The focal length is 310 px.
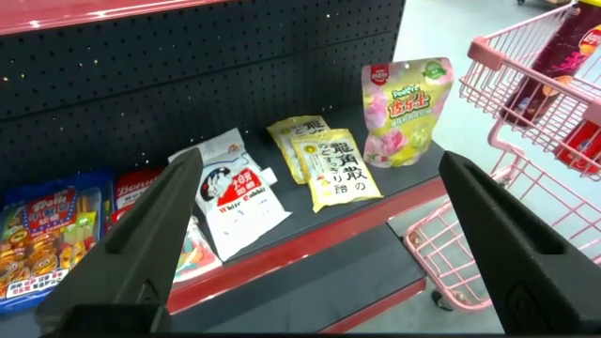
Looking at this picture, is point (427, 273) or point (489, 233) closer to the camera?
point (489, 233)

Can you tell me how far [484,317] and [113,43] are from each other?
1149 millimetres

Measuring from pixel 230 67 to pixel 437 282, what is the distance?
0.768 m

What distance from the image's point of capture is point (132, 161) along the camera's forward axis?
0.605 m

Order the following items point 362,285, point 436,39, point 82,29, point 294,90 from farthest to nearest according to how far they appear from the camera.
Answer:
point 436,39 > point 362,285 > point 294,90 > point 82,29

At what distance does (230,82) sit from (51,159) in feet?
1.133

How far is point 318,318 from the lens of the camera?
0.802 metres

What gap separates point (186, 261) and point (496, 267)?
44.9 centimetres

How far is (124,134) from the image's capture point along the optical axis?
0.566 meters

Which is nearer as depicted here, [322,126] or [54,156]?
[54,156]

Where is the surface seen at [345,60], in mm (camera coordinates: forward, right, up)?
(675, 99, 254)

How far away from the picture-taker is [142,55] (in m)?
0.497

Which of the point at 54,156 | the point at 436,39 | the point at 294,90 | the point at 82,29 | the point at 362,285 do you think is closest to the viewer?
the point at 82,29

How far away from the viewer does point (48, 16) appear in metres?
0.178

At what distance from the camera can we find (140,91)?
53.0 cm

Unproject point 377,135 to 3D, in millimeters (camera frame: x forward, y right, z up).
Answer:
(575, 145, 74)

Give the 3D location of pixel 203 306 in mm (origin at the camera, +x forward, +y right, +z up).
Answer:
(813, -259, -351)

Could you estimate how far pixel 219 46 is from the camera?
21.31 inches

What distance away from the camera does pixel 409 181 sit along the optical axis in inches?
23.51

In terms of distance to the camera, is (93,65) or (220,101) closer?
(93,65)

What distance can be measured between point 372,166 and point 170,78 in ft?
1.366

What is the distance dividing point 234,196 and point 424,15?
285.5 cm

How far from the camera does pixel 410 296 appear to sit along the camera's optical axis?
893 mm
